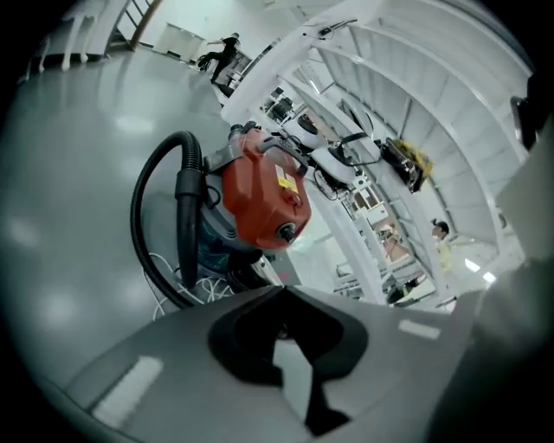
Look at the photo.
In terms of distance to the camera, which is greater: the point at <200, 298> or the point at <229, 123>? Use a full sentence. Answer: When the point at <200, 298> and the point at <229, 123> are compared by camera distance, the farther is the point at <229, 123>.
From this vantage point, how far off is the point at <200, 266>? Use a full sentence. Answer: The distance from the camera to the point at <200, 266> comes out to 0.362 m.
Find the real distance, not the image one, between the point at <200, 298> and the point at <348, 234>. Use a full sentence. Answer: The distance from the point at <200, 298> to the point at <348, 234> is 0.773 m.
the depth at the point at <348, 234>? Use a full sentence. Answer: Measured from the camera, the point at <348, 234> is 0.706 m away.
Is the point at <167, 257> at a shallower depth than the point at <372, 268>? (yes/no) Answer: yes
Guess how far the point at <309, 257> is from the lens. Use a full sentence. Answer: Relative to the camera, the point at <309, 257> sits at a depth of 1.214 m.
